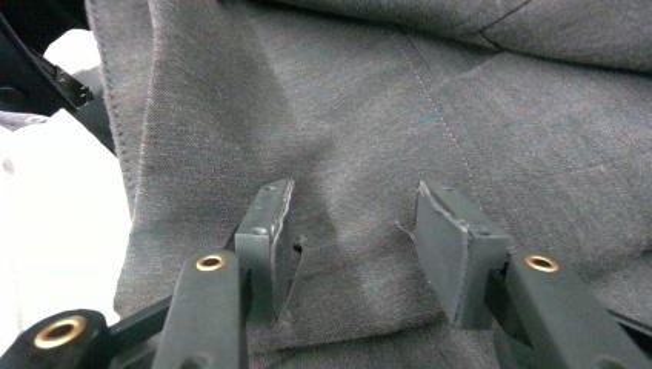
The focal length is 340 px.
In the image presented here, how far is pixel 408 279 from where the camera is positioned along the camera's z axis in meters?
0.107

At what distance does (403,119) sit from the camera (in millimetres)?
143

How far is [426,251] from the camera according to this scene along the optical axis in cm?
9.0

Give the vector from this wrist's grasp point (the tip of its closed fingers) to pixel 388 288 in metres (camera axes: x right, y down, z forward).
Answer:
(0.011, 0.027, -0.005)

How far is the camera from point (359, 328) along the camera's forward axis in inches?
4.15

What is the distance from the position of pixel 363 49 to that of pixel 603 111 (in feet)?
0.344

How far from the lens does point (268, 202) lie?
0.281ft

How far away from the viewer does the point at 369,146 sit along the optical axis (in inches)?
5.39

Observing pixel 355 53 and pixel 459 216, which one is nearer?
pixel 459 216

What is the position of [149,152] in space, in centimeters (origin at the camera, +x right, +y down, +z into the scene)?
(-5.5, -1.0, 10.5)

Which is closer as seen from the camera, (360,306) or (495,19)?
(360,306)

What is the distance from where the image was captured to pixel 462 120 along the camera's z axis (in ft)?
0.453

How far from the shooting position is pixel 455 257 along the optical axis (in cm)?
7.5

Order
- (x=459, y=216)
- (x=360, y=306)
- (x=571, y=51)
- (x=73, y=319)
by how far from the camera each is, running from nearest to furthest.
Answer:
1. (x=73, y=319)
2. (x=459, y=216)
3. (x=360, y=306)
4. (x=571, y=51)

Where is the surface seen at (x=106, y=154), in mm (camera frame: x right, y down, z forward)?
(-157, -21, 239)

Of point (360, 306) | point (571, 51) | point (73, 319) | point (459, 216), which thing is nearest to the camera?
point (73, 319)

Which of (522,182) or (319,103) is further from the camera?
(319,103)

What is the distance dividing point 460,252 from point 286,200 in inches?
1.73

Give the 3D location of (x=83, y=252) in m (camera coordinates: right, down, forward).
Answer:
(-0.146, 0.042, 0.201)

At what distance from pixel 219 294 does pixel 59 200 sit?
0.231 m

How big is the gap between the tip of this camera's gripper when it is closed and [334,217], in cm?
1.4

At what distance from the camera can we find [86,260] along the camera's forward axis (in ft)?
0.650

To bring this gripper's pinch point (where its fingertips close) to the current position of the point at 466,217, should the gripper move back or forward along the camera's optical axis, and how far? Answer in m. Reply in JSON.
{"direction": "back", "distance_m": 0.037}

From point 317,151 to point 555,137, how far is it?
0.300ft

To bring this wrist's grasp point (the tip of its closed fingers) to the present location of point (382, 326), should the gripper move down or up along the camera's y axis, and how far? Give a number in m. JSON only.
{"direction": "down", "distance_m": 0.038}

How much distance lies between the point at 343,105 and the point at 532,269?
0.110 metres
